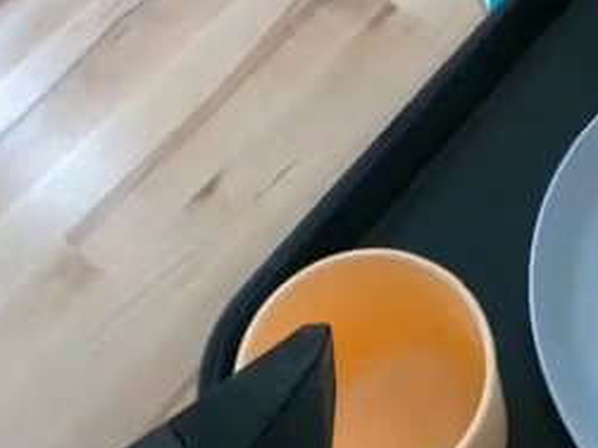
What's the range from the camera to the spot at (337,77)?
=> 45.4 cm
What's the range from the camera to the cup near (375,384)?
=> 33.8 cm
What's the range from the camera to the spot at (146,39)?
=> 51.1 cm
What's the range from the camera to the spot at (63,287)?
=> 43.7 cm
